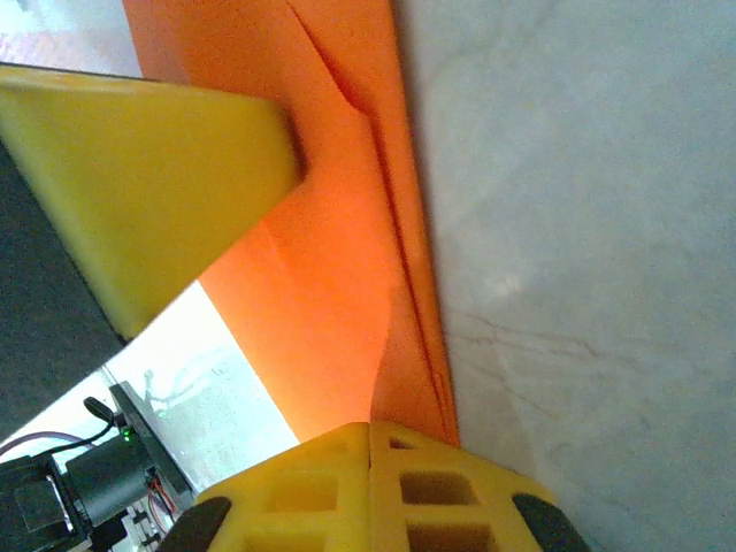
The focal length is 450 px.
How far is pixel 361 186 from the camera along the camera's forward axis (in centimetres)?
6.8

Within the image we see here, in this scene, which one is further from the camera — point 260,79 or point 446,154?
point 260,79

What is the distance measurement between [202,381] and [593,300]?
178 millimetres

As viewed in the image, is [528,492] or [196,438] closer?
[528,492]

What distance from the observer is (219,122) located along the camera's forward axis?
6.5cm

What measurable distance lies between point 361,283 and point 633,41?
0.167ft

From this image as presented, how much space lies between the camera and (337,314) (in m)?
0.089

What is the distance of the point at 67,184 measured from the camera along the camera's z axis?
54mm

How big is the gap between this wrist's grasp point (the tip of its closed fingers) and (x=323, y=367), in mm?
20

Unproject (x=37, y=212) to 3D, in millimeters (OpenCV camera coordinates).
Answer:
(-40, -8, 55)

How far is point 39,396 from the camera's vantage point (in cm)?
6.7

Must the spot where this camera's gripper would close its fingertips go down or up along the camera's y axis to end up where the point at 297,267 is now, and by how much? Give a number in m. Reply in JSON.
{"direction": "up", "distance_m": 0.037}

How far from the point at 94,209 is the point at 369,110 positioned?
38 millimetres

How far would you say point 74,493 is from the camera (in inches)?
14.55

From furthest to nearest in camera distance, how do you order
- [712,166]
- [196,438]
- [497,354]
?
1. [196,438]
2. [497,354]
3. [712,166]

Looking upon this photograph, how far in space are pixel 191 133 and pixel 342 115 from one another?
0.021 metres

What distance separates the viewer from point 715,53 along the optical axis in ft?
0.114

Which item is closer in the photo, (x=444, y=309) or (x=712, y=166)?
(x=712, y=166)

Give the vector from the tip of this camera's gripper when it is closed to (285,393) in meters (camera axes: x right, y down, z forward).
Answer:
(-0.023, -0.003, 0.033)

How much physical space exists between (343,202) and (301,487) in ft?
0.152

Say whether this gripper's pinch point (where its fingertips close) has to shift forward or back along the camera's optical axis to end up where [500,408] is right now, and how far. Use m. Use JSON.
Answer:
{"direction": "back", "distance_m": 0.027}

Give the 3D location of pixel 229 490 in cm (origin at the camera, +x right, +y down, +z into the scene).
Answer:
(-2.0, 3.1, 6.6)

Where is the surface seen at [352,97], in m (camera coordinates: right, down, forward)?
(-0.001, -0.025, 0.063)

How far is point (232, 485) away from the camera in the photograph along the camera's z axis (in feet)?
0.221

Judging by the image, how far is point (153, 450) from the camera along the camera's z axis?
388 mm

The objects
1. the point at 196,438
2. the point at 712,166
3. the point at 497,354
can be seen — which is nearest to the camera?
the point at 712,166
